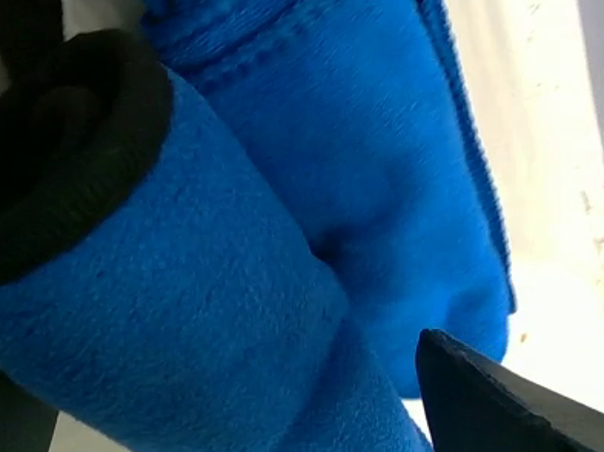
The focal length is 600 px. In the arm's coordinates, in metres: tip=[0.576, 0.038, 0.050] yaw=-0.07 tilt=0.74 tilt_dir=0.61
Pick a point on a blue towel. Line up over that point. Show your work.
Blue towel: at (291, 13)
Going straight down, the gripper lands at: (242, 340)
Gap right in the picture ≈ 0.004 m
Gap up in the picture ≈ 0.076 m
Picture right, in the arm's axes = (cos(yaw), sin(yaw)) = (cos(-0.07), sin(-0.07)) = (0.998, -0.070)
Picture up, in the arm's axes = (-sin(yaw), cos(yaw)) = (0.070, 0.998)
Move = gap right × picture right + gap up × picture up = 0.004 × (0.998, -0.070) + 0.076 × (0.070, 0.998) = (0.009, 0.076) m
Goal = tip + move = (0.576, 0.038) + (0.009, 0.076) = (0.585, 0.114) m
Length of the move = √(0.009² + 0.076²) = 0.077 m
Lined up before the move (within 0.02 m)? 0.077 ≥ 0.02, so no
